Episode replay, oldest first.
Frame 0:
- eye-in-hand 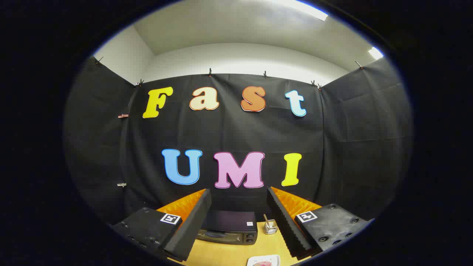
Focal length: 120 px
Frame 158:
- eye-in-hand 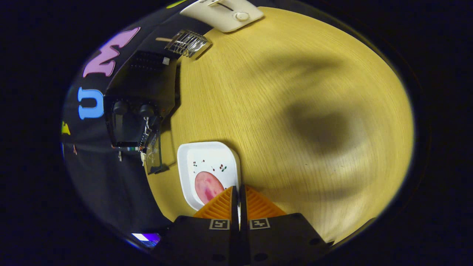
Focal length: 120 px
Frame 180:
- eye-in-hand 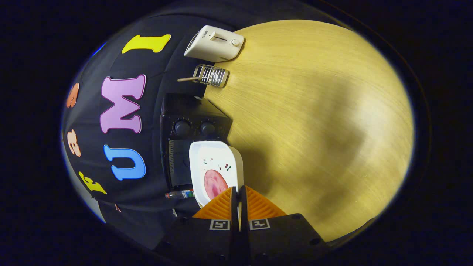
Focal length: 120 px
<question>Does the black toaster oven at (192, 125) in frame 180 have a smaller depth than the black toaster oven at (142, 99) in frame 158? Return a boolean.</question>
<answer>false</answer>
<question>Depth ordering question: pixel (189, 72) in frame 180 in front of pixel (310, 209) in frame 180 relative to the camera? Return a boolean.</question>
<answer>false</answer>
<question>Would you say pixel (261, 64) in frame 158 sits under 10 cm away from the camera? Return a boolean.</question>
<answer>false</answer>
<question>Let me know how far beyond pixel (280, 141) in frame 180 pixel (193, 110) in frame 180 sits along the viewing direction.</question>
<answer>4.9 cm</answer>
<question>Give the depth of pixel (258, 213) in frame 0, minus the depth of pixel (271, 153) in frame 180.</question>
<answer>50.7 cm</answer>
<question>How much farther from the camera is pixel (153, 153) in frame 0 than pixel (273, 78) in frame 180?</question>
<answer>53.7 cm</answer>
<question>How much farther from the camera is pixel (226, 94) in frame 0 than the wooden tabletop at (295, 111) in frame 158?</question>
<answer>79.2 cm</answer>
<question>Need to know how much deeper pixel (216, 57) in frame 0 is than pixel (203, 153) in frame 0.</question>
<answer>23.1 cm</answer>
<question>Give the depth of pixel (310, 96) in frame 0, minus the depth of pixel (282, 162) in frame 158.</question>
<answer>88.4 cm</answer>
